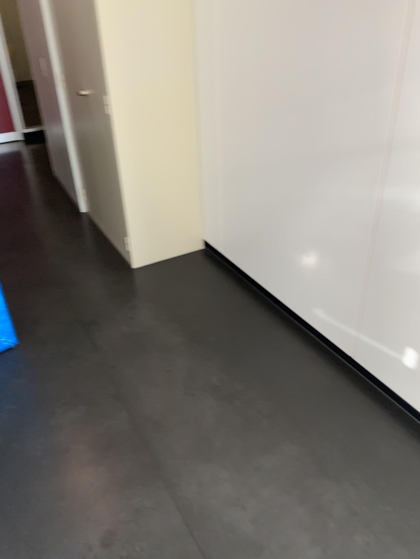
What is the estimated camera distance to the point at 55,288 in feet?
8.87

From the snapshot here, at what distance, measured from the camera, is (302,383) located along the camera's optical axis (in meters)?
2.01

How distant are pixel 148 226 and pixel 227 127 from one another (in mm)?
770

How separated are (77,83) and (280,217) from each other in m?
1.59

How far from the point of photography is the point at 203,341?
2.27 m

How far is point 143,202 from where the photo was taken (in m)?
2.73

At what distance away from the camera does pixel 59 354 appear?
2.21 metres

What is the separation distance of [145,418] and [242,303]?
0.89m

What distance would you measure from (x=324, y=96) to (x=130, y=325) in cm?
140

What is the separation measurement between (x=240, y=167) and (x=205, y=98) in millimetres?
446

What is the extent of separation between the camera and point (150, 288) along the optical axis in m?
2.68

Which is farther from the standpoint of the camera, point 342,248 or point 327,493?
point 342,248

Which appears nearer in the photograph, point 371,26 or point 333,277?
point 371,26

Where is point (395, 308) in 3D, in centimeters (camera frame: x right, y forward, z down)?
(68, 173, 11)

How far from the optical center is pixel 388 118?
1.51 metres

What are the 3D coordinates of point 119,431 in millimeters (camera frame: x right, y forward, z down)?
(-351, 1820, 590)

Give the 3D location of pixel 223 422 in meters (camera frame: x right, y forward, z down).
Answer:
(0.05, 1.84, 0.56)

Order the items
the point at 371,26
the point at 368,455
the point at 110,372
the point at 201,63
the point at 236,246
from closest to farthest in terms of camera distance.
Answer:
the point at 371,26
the point at 368,455
the point at 110,372
the point at 201,63
the point at 236,246

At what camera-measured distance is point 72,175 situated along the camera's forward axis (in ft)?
11.8

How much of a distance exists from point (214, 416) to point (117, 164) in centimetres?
145

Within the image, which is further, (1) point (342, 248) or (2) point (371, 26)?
(1) point (342, 248)

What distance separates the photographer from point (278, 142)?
2.07 metres

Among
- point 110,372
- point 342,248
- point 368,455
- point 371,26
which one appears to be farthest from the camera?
point 110,372
